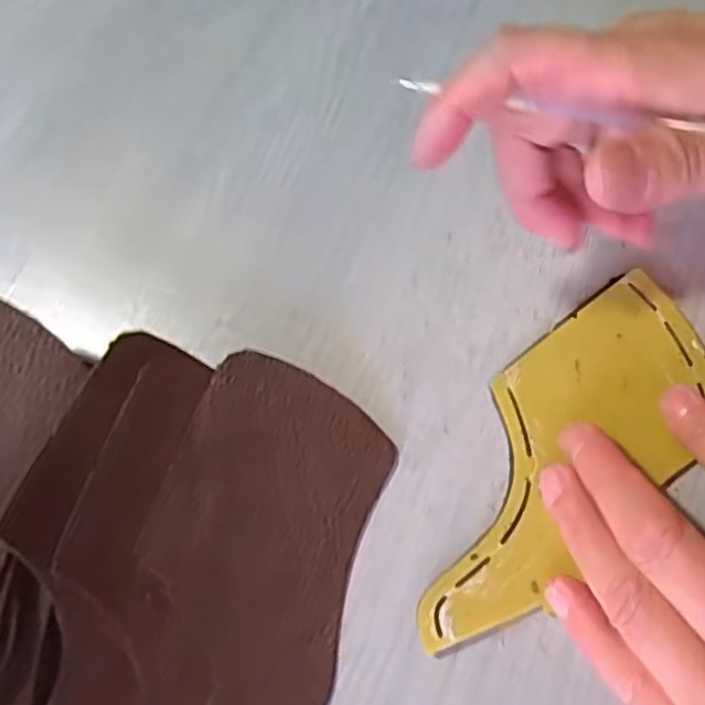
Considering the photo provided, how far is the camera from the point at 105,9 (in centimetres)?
37.2

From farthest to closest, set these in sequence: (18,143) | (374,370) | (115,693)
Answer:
1. (18,143)
2. (374,370)
3. (115,693)

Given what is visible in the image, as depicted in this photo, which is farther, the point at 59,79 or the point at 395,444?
the point at 59,79

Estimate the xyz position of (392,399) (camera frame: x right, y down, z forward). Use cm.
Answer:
(1.7, 1.6, 26.9)

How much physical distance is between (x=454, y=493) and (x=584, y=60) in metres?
0.149

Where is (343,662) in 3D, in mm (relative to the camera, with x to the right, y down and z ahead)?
(1, 95, 244)

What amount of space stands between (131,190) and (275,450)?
0.133 m

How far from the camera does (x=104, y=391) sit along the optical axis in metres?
0.266

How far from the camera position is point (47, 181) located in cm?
33.2

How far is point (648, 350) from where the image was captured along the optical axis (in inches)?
9.98

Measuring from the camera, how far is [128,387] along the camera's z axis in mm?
267

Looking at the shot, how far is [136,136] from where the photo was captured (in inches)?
13.23

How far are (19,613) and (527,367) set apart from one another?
172mm

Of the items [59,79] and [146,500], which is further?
[59,79]

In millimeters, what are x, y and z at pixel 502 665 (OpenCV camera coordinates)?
(50, 97, 234)

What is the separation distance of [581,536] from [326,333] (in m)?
0.119

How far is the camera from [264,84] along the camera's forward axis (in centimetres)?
33.4

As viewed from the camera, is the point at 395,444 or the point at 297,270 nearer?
the point at 395,444

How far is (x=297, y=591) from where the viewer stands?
253 millimetres

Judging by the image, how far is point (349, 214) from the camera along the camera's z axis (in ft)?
0.984

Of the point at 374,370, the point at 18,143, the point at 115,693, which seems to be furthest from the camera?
the point at 18,143

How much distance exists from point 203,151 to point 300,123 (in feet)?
0.140

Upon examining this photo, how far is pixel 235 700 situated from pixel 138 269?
159mm
